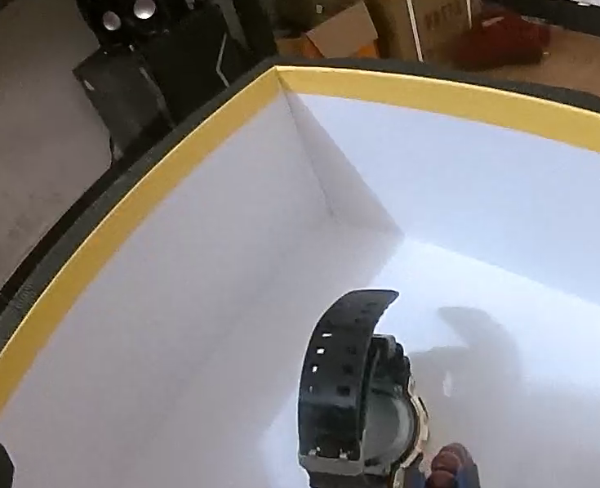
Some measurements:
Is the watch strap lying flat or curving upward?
Curving upward
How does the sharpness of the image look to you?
The image is somewhat soft and grainy, with little fine detail.
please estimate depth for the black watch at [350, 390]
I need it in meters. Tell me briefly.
Approximately 0.160 m.
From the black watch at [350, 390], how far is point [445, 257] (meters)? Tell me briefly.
About 0.122 m.
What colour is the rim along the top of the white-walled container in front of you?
Yellow
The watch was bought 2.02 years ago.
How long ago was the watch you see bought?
2.02 years ago
